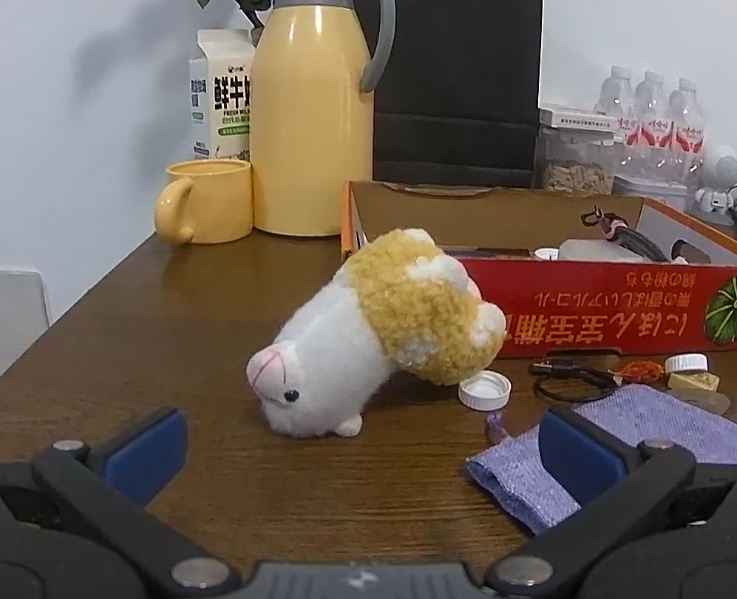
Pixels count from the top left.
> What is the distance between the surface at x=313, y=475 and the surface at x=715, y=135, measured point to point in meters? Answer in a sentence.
The surface at x=715, y=135 lies at a distance from the surface at x=313, y=475 of about 0.900 metres.
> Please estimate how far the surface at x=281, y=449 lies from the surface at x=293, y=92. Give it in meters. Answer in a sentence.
The surface at x=281, y=449 and the surface at x=293, y=92 are 0.393 metres apart.
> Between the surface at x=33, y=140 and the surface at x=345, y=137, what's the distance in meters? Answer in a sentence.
Measured in 3D, the distance from the surface at x=33, y=140 to the surface at x=345, y=137 is 0.604 metres.
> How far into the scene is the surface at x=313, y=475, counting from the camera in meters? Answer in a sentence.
Looking through the camera, the surface at x=313, y=475 is about 0.250 metres away.
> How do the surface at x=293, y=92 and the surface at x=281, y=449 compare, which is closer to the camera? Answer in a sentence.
Checking the surface at x=293, y=92 against the surface at x=281, y=449, the one with less depth is the surface at x=281, y=449.
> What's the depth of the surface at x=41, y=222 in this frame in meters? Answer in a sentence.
The estimated depth of the surface at x=41, y=222 from the camera is 0.850 metres.
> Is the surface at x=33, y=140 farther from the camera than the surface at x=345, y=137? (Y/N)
Y
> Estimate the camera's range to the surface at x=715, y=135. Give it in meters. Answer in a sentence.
By my estimate, the surface at x=715, y=135 is 0.788 metres from the camera.
